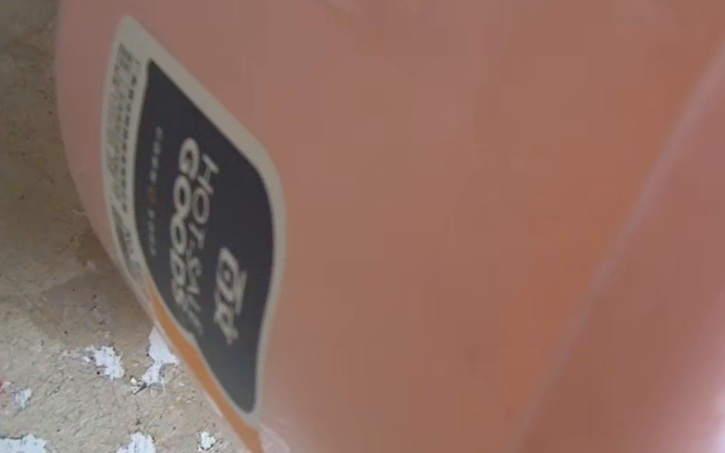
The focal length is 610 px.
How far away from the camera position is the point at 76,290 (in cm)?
23.9

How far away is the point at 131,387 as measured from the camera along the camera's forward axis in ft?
0.80

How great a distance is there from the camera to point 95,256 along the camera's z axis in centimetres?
24.5

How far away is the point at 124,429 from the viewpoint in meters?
0.24

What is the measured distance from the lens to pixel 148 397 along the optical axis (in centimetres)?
24.9

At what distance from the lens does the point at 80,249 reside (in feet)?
0.80

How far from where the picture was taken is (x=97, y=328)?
0.791 feet
